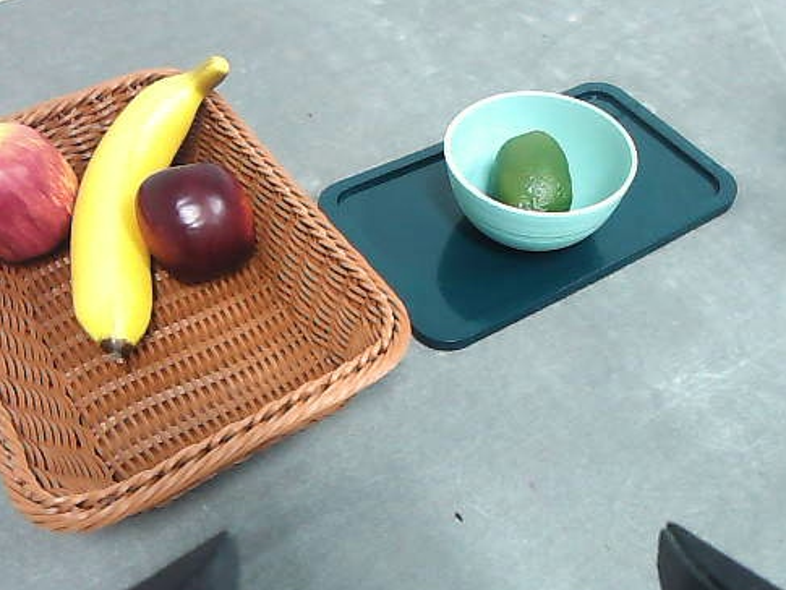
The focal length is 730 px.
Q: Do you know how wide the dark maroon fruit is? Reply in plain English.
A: 6.1 cm or so.
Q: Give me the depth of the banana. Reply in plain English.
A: I'd estimate 42.7 cm.
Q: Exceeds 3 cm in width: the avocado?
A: yes
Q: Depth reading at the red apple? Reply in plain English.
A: Somewhere near 40.4 cm.
